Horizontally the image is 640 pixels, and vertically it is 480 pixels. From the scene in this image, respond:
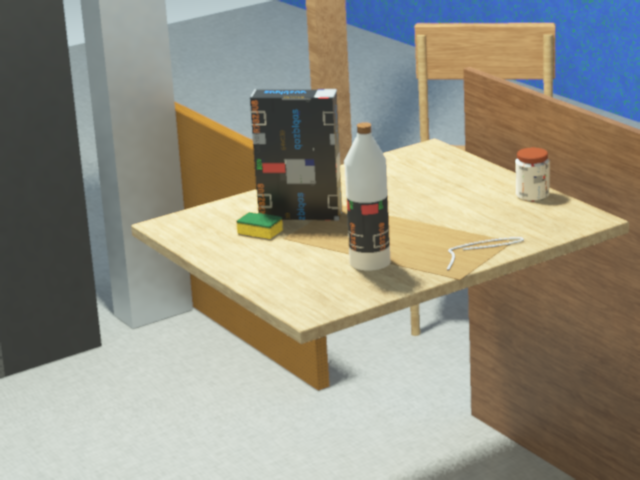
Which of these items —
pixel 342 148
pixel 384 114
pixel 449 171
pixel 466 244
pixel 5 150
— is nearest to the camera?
pixel 466 244

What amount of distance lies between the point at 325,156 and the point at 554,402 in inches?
39.79

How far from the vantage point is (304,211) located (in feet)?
13.307

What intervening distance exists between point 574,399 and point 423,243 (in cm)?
80.9

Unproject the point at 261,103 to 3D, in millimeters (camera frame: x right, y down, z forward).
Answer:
(-130, -303, 3968)

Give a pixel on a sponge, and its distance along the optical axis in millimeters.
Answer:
(259,225), 3975 millimeters

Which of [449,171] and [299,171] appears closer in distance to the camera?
[299,171]

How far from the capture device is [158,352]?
536.2 centimetres

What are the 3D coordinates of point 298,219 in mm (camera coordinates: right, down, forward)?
(-49, -47, 4066)

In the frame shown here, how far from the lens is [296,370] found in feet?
16.913

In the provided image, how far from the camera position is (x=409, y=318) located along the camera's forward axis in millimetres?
5486

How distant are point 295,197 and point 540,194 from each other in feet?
1.841

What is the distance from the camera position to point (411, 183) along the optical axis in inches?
167.08

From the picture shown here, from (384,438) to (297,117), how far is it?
1189 mm

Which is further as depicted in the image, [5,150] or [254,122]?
[5,150]

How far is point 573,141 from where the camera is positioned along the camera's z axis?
4219mm

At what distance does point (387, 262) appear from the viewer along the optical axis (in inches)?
149.79

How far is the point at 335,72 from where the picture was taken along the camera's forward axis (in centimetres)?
587.3
